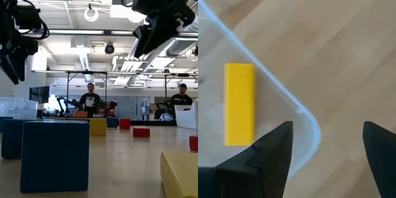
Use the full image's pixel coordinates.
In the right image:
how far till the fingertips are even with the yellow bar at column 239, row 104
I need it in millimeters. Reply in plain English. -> To be level with the yellow bar at column 239, row 104, the gripper must still advance 95 mm.
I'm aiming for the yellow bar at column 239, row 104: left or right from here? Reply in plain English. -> Compared with the jaws, the yellow bar at column 239, row 104 is off to the left.
